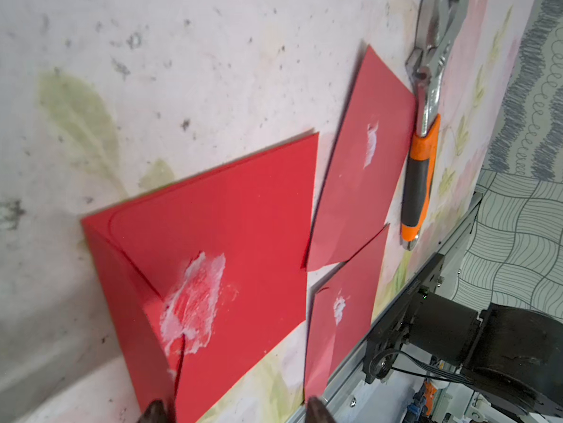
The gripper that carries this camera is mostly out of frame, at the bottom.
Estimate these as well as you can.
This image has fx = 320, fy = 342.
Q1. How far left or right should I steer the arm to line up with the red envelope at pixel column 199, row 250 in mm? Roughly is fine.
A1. Left 14 millimeters.

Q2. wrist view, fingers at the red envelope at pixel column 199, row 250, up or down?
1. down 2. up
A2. 2

